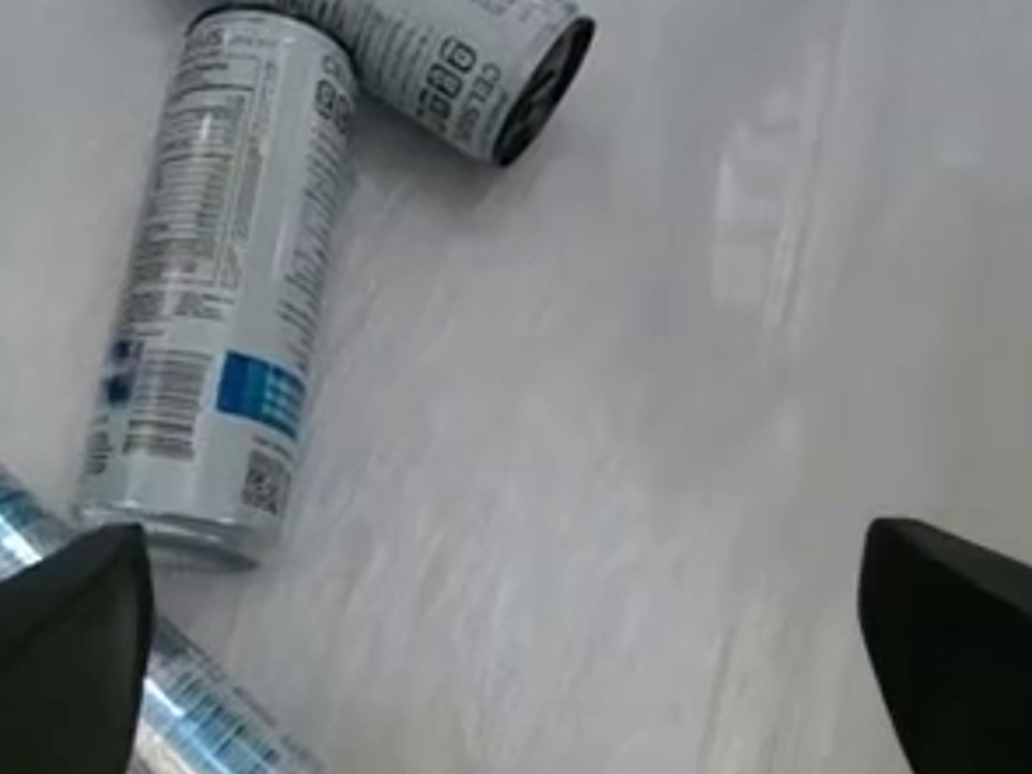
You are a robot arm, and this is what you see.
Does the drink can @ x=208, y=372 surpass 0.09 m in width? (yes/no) no
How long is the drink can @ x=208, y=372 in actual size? roughly 0.160 m
